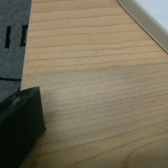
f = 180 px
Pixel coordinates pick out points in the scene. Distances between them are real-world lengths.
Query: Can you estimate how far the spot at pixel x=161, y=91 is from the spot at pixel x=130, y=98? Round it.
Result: 2 centimeters.
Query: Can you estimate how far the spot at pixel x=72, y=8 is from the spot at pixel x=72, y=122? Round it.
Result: 9 centimeters.
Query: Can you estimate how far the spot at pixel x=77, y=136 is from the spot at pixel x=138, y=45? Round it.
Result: 7 centimeters.
